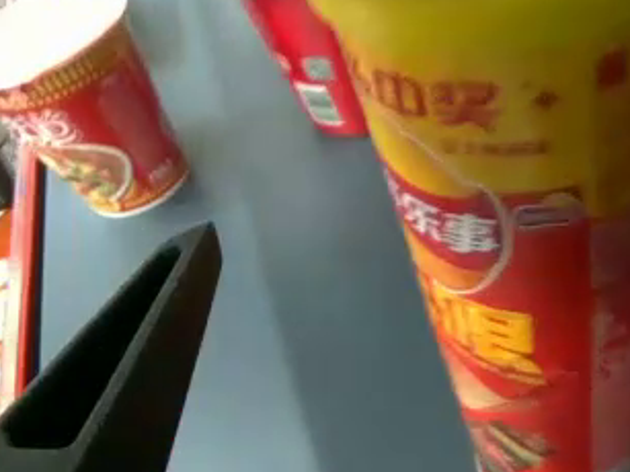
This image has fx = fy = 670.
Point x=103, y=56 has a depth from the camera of 0.354 m.
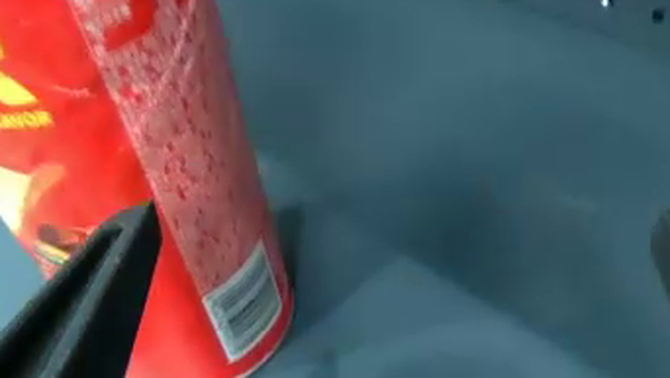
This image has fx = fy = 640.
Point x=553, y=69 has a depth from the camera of 0.289 m.
